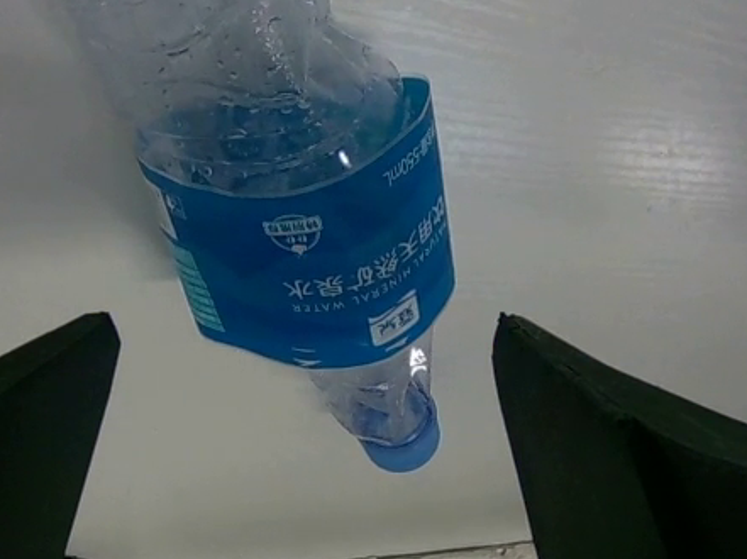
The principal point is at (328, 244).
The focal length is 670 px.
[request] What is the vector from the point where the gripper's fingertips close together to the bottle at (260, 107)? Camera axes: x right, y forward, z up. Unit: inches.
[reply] (-0.3, -0.6, 1.8)
